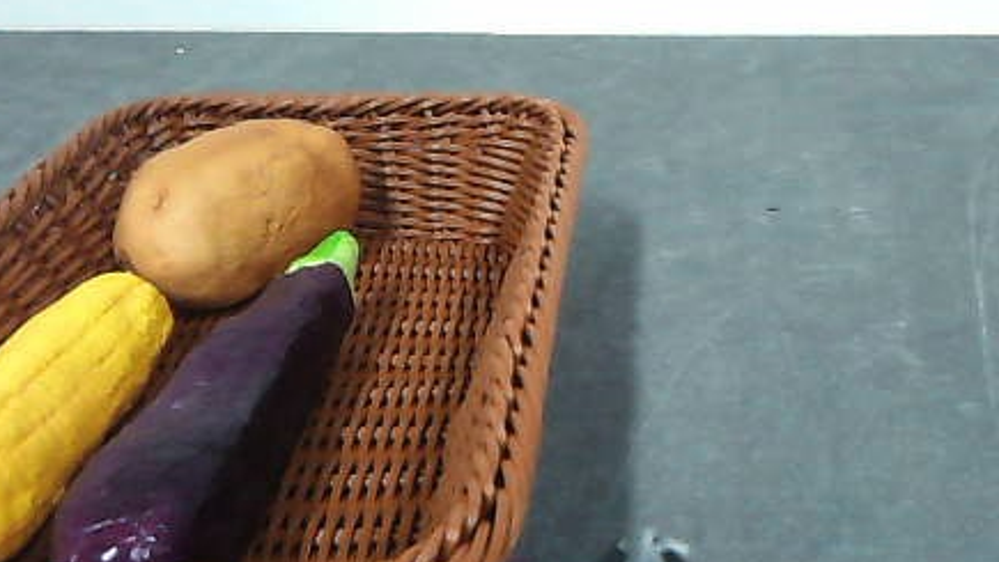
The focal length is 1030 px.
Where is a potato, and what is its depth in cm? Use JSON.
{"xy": [239, 207], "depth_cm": 36.1}
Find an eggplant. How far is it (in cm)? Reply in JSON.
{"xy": [210, 430], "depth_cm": 26.6}
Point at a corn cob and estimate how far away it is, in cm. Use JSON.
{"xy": [14, 420], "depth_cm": 26.8}
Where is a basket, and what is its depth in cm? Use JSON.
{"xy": [485, 397], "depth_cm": 26.0}
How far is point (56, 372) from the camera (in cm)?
28.7
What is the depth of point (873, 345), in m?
0.395
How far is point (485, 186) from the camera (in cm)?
43.2
